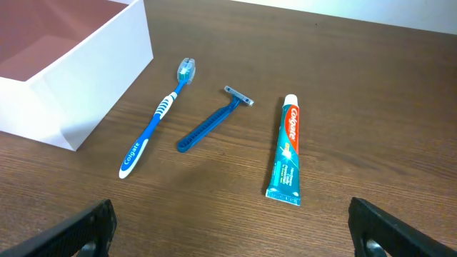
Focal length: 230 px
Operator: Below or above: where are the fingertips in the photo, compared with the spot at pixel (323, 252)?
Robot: above
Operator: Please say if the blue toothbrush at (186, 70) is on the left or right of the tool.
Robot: left
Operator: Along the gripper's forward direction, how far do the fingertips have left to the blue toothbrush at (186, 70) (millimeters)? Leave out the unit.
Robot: 259
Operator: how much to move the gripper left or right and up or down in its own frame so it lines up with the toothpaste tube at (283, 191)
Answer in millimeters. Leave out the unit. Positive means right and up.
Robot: [56, -82]
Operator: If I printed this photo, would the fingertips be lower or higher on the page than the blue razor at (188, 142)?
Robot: lower
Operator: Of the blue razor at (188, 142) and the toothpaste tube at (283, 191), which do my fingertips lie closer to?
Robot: toothpaste tube
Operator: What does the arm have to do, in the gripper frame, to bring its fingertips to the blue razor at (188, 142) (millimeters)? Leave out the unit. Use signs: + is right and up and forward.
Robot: [-45, -54, 162]
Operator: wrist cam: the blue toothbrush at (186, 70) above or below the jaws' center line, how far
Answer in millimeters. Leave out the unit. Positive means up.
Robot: 9
